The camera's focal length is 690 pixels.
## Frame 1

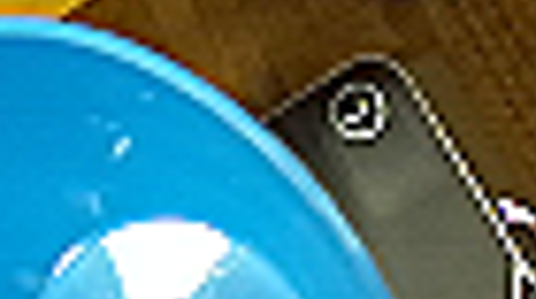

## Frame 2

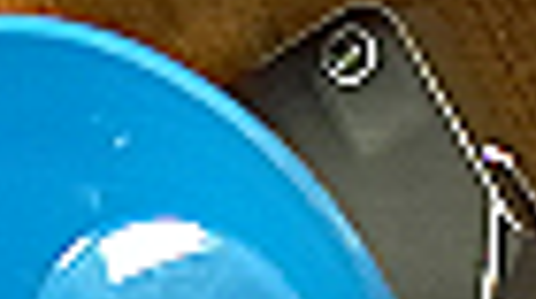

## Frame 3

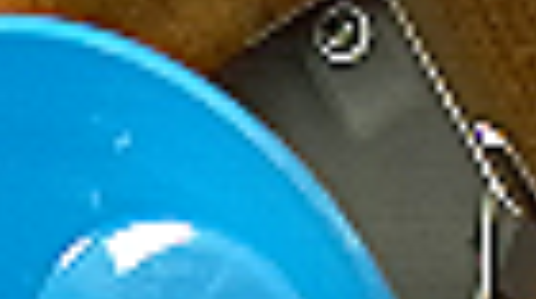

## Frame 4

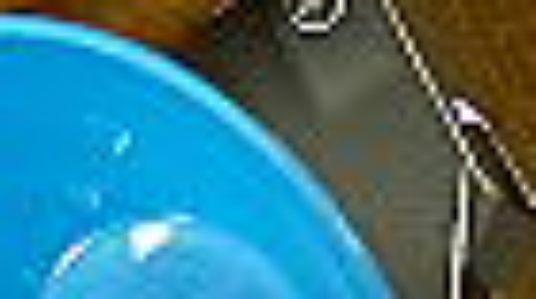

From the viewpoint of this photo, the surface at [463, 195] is 54 cm away.
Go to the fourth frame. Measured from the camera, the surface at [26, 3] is 115 cm away.
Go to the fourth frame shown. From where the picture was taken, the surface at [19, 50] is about 14 cm away.
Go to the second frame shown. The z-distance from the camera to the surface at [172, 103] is 15 cm.
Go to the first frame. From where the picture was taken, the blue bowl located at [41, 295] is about 20 cm away.
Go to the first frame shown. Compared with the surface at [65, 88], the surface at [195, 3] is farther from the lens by 93 cm.
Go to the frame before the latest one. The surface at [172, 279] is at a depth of 19 cm.
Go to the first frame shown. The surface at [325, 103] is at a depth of 67 cm.
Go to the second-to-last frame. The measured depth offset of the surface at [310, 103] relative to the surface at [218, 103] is 55 cm.
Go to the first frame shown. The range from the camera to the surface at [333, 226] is 12 cm.
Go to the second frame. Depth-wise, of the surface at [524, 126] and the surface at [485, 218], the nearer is the surface at [485, 218].
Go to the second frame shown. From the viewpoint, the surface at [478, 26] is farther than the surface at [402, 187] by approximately 25 cm.
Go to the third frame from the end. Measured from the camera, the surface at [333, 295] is 15 cm away.
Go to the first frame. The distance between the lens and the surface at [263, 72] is 102 cm.
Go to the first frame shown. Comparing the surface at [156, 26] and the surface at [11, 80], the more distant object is the surface at [156, 26].
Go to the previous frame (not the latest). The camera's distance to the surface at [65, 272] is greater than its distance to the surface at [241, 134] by 8 cm.
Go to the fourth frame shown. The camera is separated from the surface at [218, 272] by 17 cm.
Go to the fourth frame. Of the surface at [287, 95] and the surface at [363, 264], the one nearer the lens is the surface at [363, 264].
